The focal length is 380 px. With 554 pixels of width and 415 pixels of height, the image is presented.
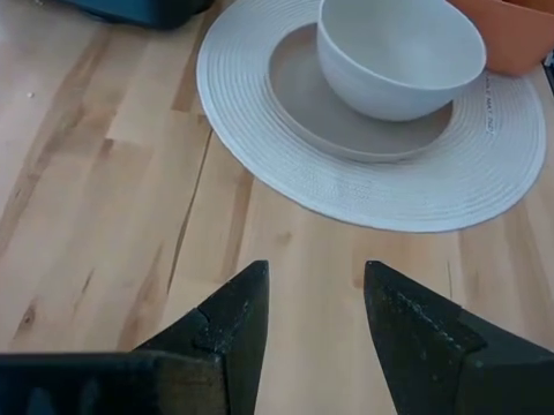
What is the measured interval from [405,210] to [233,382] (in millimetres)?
281

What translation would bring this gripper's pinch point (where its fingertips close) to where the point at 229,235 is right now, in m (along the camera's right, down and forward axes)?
(-0.049, 0.002, 0.179)

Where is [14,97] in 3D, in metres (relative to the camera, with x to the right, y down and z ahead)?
(-0.231, -0.097, 0.331)

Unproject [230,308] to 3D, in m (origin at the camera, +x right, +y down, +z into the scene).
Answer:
(-0.009, 0.020, 0.074)

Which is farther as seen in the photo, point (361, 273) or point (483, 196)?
point (483, 196)

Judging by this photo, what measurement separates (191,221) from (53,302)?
106 mm

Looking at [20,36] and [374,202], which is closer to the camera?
[374,202]

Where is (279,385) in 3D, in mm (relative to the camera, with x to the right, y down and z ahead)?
(2, 116, 240)

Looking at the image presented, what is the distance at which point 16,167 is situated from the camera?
11.69 inches

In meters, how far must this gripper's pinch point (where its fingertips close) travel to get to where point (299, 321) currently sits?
0.164

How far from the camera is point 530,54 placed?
1.305ft

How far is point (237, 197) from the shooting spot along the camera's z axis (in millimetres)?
306

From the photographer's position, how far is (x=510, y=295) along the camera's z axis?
0.951ft

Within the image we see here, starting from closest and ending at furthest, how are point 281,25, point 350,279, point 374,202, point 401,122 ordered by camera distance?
point 350,279 → point 374,202 → point 401,122 → point 281,25

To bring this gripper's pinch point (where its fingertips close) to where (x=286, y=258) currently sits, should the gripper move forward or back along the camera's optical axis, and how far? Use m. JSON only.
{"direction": "forward", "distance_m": 0.175}

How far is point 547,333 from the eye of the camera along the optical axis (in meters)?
0.278

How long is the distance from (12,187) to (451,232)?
0.354 metres

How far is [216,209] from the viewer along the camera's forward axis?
0.980ft

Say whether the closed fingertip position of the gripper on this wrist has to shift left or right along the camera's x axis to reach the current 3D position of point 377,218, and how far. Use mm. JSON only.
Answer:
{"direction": "right", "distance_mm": 72}

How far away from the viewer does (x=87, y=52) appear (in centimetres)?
36.9

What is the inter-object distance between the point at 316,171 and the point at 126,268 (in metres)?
0.171

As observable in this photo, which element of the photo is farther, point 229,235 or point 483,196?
point 483,196

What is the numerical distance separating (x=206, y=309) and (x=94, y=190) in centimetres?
25.8

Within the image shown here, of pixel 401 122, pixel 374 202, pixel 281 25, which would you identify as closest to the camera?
pixel 374 202

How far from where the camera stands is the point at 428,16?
36.2 cm

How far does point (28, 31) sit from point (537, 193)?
20.45 inches

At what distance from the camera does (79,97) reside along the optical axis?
13.36 inches
